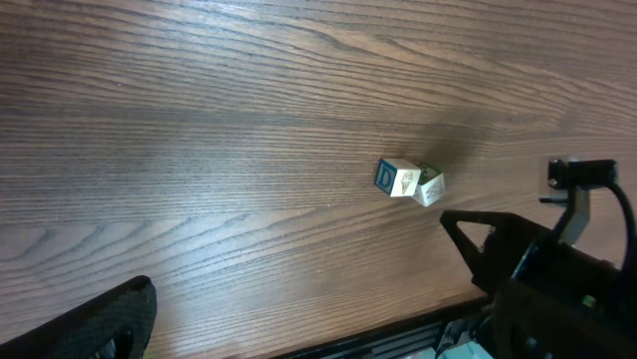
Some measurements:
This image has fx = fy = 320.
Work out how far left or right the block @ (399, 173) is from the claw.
7.6 centimeters to the right

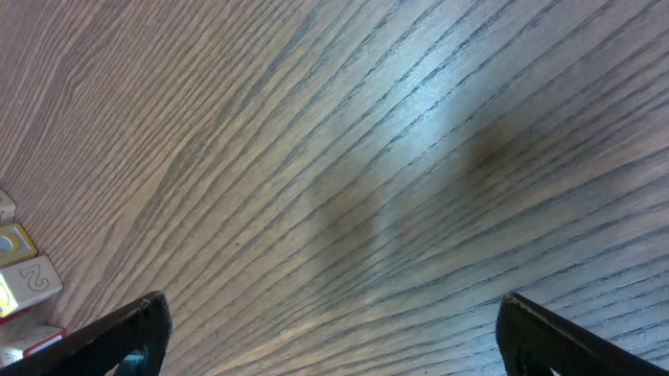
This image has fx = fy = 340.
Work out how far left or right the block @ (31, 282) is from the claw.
22.4 centimeters to the left

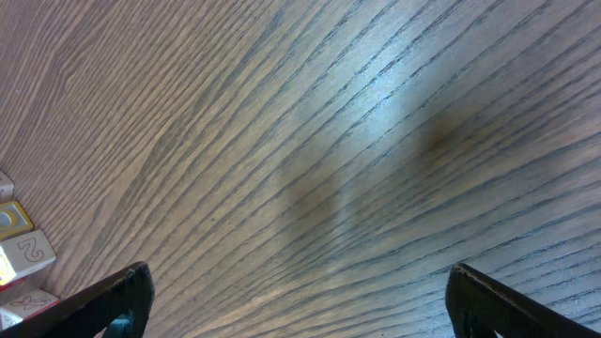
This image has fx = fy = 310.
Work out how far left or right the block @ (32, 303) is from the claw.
23.5 centimeters to the left

